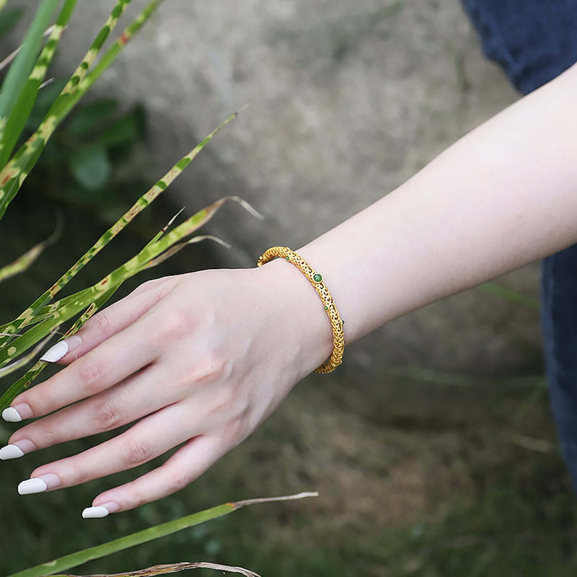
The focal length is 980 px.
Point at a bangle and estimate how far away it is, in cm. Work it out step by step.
Position in the image: (323, 296)
Edges: (285, 247), (342, 360)
Apparent size = sqrt((342 - 285)**2 + (360 - 247)**2) = 127 px
True size ~ 6.0 cm
Distance from the camera = focal length * true size / apparent size = 980 * 6.0 / 127 = 46.3 cm
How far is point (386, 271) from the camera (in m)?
0.464
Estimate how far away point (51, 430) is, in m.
0.429
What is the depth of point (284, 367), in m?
0.457
